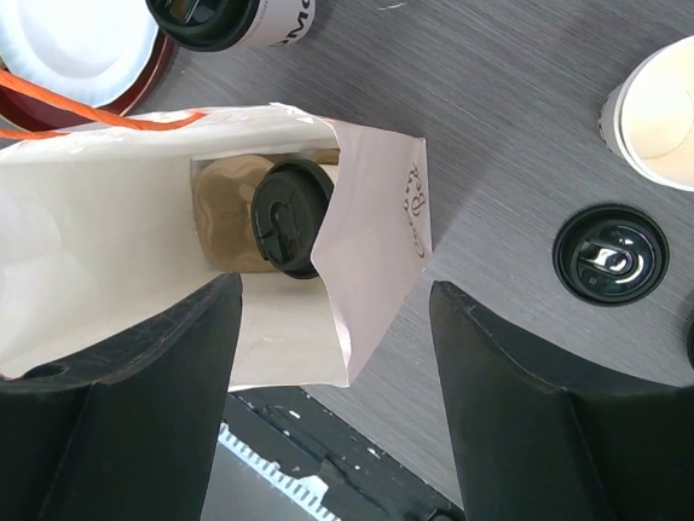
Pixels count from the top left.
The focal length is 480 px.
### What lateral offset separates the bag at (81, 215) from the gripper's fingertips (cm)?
It comes to 16.7 centimetres left.

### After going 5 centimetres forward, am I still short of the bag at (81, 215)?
yes

